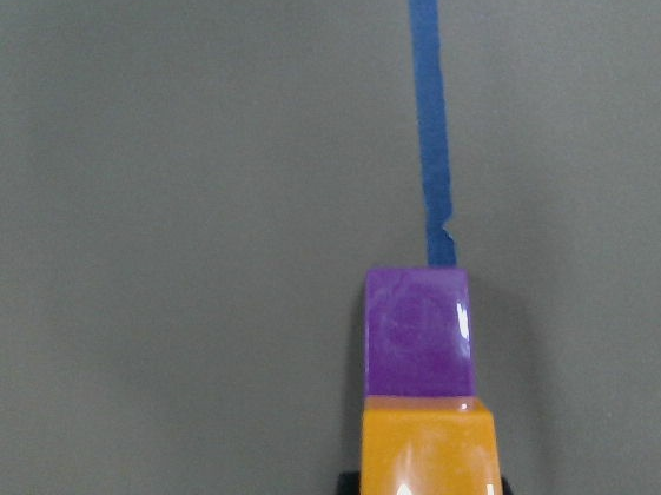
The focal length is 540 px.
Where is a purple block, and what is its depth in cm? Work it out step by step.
Pixel: (417, 307)
Endpoints: (365, 332), (469, 332)
Size in the image = 469 - 365 = 104 px
Actual size ≈ 3.1 cm
Depth = focal length * actual size / size in the image = 540 * 3.1 / 104 = 16.1 cm
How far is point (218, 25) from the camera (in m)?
0.196
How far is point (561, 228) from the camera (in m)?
0.188
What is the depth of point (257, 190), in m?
0.193
